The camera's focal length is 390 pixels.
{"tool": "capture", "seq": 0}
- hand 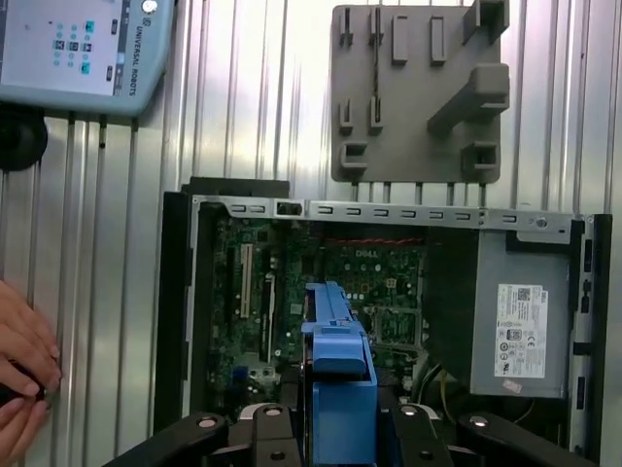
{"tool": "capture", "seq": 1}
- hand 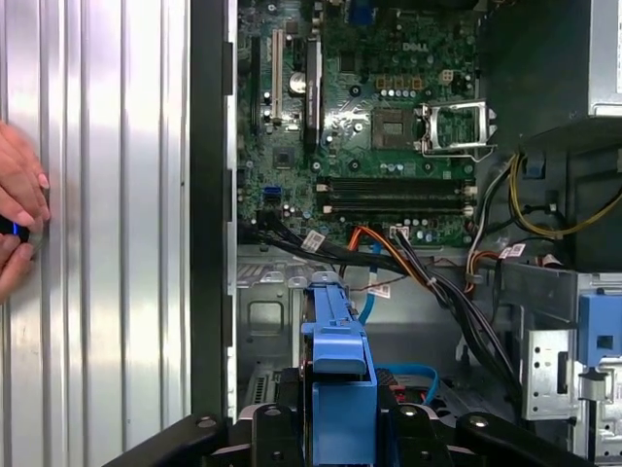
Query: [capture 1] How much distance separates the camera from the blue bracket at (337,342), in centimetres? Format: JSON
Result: {"value_cm": 13.0}
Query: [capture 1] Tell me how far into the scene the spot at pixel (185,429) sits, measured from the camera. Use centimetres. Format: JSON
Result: {"value_cm": 10.4}
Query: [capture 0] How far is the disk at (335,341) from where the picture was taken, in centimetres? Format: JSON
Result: {"value_cm": 12.9}
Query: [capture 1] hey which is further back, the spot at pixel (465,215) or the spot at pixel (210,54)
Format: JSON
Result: {"value": "spot at pixel (465,215)"}
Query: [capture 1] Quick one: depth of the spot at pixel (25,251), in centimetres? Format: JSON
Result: {"value_cm": 36.5}
